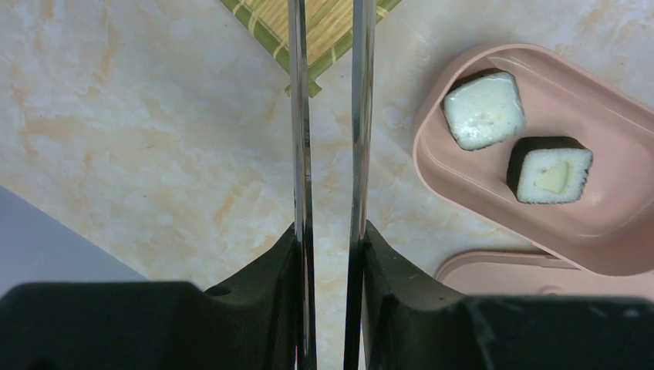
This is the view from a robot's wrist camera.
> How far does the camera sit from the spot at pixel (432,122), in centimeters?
roughly 23.7 cm
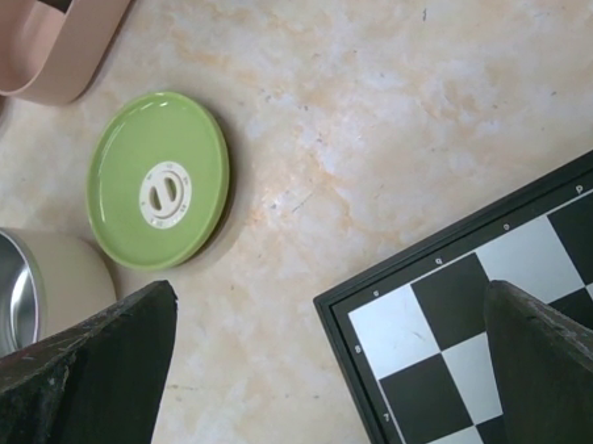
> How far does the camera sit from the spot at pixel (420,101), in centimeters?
roughly 30.2 cm
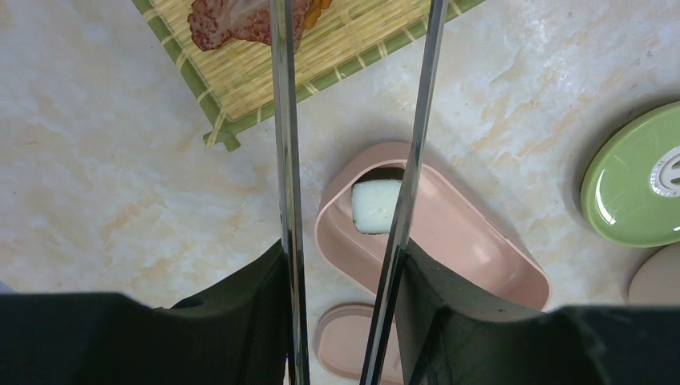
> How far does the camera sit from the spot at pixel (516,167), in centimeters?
roughly 25.8 cm
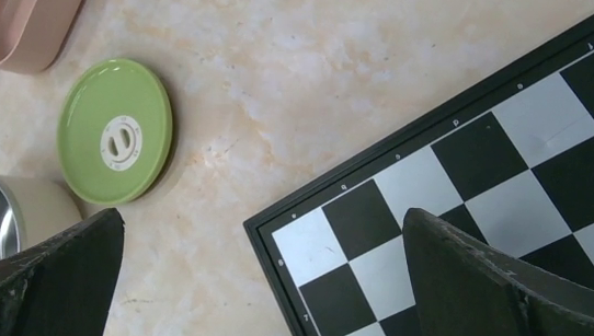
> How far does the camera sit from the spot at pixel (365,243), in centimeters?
roughly 27.0 cm
